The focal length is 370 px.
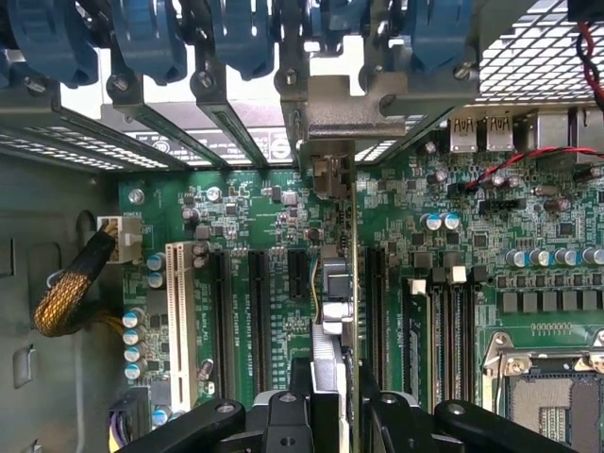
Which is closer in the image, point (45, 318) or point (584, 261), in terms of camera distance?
point (45, 318)

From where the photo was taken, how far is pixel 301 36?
0.09 meters

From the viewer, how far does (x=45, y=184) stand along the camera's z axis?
0.15 metres

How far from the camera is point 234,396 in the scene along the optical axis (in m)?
0.20

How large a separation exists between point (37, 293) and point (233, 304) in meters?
0.09

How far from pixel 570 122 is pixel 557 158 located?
17mm

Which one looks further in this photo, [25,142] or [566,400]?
[566,400]

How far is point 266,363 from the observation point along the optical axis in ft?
0.66

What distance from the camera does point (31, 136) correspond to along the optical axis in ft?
0.36

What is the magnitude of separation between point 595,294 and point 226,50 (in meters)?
0.22

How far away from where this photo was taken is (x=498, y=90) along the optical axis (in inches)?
5.70

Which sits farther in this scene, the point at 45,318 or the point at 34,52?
the point at 45,318

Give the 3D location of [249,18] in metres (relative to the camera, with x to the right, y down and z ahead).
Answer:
(-0.011, -0.043, 0.075)

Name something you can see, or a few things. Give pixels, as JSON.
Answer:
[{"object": "gpu", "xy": [329, 312]}, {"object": "braided cable", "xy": [71, 293]}]

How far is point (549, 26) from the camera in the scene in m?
0.10

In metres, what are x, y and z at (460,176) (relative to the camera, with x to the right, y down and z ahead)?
(0.085, -0.029, 0.198)

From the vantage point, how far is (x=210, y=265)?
193 millimetres

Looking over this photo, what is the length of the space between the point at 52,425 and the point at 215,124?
0.15 metres
